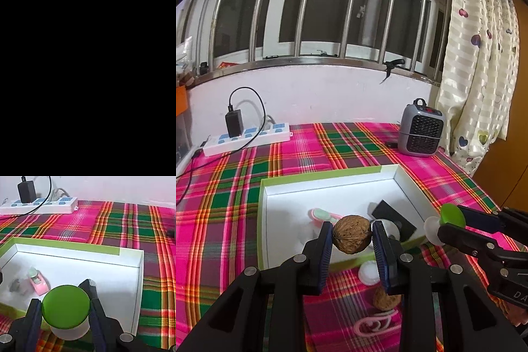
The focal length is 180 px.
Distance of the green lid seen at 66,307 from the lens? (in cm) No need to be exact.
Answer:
Around 12cm.
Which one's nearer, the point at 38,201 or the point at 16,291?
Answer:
The point at 16,291.
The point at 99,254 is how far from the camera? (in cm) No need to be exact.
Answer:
Around 29cm.
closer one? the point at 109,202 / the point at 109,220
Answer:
The point at 109,220.
